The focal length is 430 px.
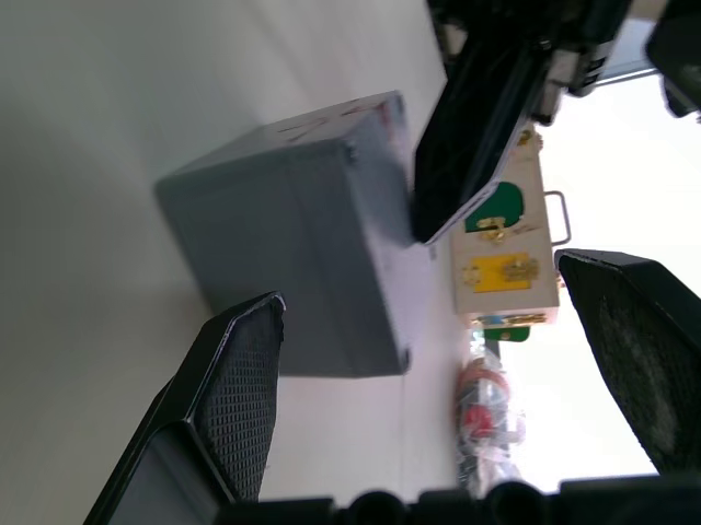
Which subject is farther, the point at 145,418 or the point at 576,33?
the point at 576,33

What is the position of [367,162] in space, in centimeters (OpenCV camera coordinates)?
(0.4, -2.3, 10.4)

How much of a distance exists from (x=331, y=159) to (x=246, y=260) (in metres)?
0.037

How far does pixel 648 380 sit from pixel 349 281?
0.205 ft

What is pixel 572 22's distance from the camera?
0.120 m

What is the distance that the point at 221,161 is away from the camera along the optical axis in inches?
4.22

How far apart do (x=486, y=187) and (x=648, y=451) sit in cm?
7.8

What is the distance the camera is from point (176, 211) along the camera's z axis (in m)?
0.113

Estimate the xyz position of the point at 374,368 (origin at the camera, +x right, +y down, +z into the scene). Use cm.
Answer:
(0.6, 2.9, 11.6)

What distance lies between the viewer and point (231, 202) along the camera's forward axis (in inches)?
4.18

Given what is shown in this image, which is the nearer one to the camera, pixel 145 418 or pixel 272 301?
pixel 145 418

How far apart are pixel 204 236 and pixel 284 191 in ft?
0.094

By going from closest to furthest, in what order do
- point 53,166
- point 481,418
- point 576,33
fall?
1. point 53,166
2. point 576,33
3. point 481,418

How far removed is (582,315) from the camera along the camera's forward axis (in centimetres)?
9.2

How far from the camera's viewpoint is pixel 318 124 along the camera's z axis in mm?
119

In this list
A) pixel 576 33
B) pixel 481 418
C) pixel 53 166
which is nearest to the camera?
pixel 53 166

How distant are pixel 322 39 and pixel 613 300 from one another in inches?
8.48

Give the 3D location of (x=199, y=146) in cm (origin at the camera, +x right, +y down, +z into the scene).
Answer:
(-4.8, -3.6, 13.5)

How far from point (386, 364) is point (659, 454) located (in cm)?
6.1

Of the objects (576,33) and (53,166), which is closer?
(53,166)

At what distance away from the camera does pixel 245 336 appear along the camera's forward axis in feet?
0.263

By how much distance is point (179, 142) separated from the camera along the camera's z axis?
0.414 ft

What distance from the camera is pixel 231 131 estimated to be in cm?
15.0
